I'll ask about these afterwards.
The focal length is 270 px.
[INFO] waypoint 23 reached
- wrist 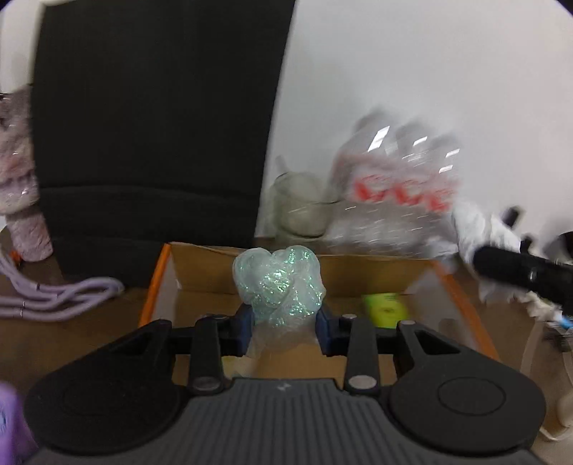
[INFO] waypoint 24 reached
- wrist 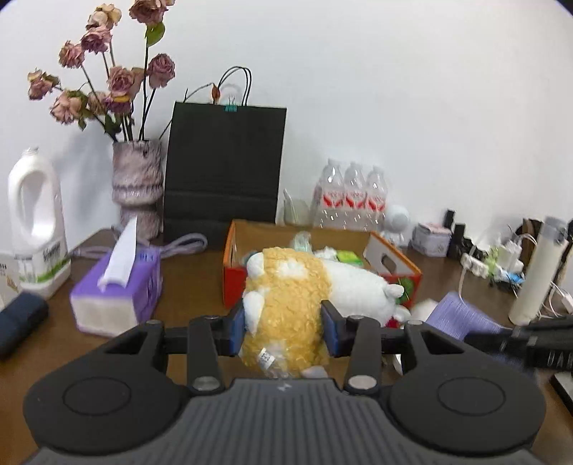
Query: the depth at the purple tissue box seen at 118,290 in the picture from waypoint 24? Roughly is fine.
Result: 0.27 meters
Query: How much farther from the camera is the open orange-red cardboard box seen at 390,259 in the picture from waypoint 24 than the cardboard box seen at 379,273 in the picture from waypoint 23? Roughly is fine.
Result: 0.21 meters
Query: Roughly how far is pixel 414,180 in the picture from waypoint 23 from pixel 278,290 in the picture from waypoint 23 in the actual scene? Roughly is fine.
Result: 0.28 meters
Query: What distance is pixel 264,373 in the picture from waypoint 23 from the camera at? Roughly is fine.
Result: 0.24 meters
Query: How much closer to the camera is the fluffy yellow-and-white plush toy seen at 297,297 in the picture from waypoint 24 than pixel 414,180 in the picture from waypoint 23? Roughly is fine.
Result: 0.18 meters
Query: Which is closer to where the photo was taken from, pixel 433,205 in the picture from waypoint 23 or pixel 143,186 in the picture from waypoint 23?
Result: pixel 143,186 in the picture from waypoint 23
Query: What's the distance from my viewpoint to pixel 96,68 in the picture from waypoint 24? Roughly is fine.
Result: 0.49 meters
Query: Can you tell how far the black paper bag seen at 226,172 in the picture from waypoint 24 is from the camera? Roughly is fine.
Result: 0.55 meters
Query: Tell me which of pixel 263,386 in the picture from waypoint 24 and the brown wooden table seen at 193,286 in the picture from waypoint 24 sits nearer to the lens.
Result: pixel 263,386 in the picture from waypoint 24
